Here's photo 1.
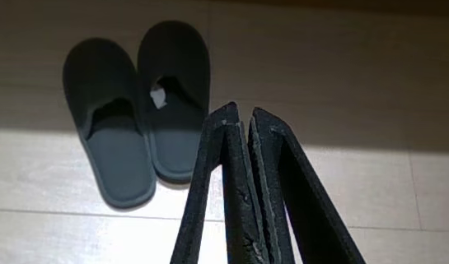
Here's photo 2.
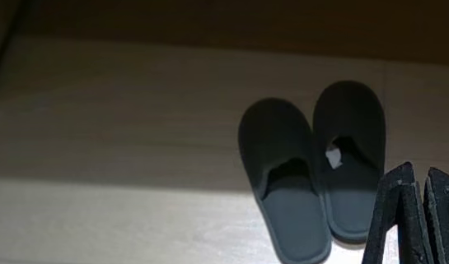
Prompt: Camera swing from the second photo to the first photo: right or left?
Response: right

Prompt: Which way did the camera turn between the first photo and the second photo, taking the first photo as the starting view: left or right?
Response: left

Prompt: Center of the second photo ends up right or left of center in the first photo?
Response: left

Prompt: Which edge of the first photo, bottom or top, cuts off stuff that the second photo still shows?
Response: top

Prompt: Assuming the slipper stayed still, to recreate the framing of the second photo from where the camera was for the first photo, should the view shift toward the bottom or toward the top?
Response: toward the top

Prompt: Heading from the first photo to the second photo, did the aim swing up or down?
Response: up

